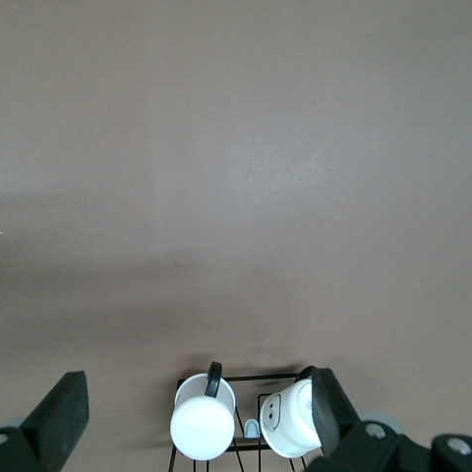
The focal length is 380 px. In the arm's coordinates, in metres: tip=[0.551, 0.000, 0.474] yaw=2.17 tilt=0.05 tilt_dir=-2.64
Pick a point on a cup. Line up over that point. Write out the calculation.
Cup: at (202, 422)
Going straight down, the gripper lands at: (215, 254)
Offset right in the picture ≈ -0.017 m
Offset up in the picture ≈ -0.203 m
Picture right, in the arm's axes = (cos(yaw), sin(yaw)) = (cos(2.17), sin(2.17)) = (-0.564, 0.826)
Picture up, in the arm's axes = (-sin(yaw), cos(yaw)) = (-0.826, -0.564)
Move = offset right × picture right + offset up × picture up = -0.017 × (-0.564, 0.826) + (-0.203) × (-0.826, -0.564) = (0.177, 0.100) m
Target = tip + move = (0.551, 0.000) + (0.177, 0.100) = (0.728, 0.100) m
Length of the move = √(0.177² + 0.100²) = 0.203 m
Lined up before moving (within 0.02 m)? 0.203 ≥ 0.02, so no
